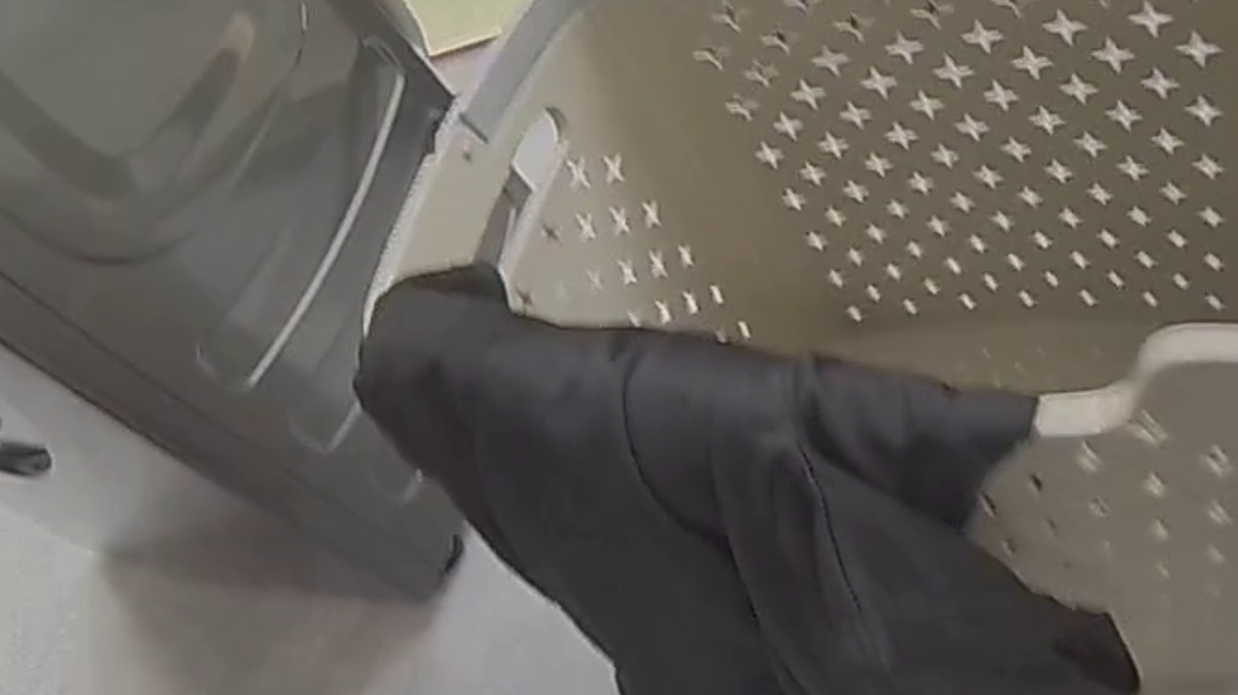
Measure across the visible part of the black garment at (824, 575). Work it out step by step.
True size ≈ 25.7 cm
Endpoints: (442, 485), (1122, 646)
Size in pixels = sqrt((1122 - 442)^2 + (646 - 485)^2) = 699 px
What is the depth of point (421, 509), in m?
0.72
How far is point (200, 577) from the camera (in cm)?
91.7
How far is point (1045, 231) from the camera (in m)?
0.55
